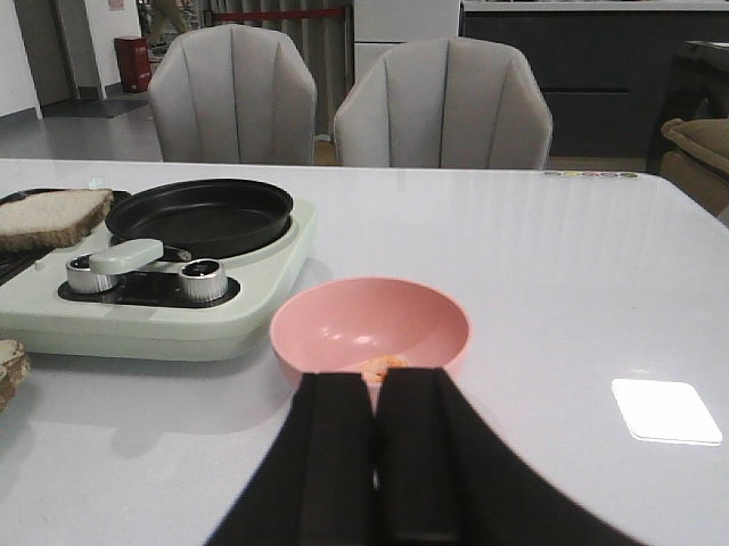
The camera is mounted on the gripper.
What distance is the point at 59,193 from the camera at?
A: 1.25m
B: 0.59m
B
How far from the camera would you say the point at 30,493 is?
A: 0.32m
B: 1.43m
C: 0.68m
A
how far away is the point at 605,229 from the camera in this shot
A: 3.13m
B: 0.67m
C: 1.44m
B
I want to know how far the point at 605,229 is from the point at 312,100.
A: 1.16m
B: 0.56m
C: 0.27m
A
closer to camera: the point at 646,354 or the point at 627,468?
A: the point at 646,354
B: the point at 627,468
B
